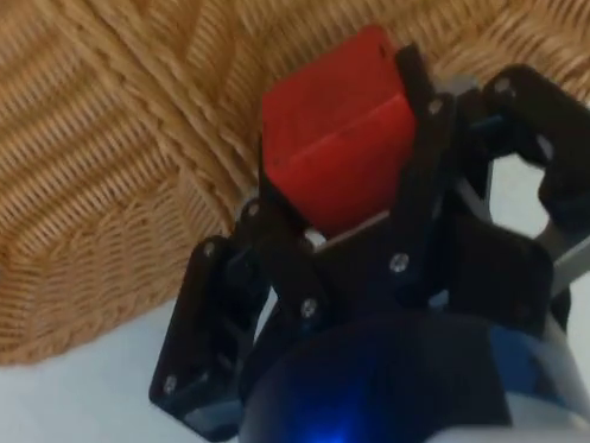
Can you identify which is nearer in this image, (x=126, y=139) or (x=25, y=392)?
(x=126, y=139)

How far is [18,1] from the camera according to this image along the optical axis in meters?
0.337

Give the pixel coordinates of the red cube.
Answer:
(341, 135)

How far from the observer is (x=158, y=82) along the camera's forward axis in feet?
1.005

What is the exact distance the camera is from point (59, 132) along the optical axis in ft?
1.247

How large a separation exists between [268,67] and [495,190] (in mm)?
149

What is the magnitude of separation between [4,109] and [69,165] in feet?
0.145

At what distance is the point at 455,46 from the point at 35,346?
0.273 metres

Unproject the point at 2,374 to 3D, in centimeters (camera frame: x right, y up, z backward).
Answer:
(-21.0, -11.0, -51.4)

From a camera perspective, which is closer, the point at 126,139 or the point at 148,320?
the point at 126,139

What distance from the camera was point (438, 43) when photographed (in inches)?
13.54

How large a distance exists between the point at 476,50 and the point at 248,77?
10.6 centimetres

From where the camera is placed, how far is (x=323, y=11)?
336mm

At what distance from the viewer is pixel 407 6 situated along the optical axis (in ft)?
1.096

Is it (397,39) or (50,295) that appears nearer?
(397,39)

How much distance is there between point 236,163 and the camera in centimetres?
32.6

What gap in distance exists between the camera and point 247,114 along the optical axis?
33.4cm

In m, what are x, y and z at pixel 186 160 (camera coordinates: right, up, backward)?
(-0.049, 0.028, -0.326)
